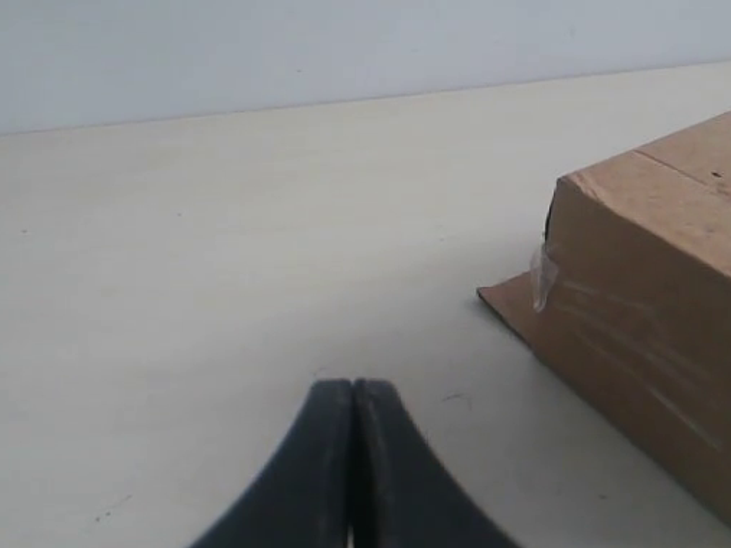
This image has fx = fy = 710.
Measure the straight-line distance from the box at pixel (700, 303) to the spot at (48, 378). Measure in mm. approximately 310 mm
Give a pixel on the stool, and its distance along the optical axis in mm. no stool in view
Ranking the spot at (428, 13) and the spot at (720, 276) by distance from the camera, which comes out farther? the spot at (428, 13)
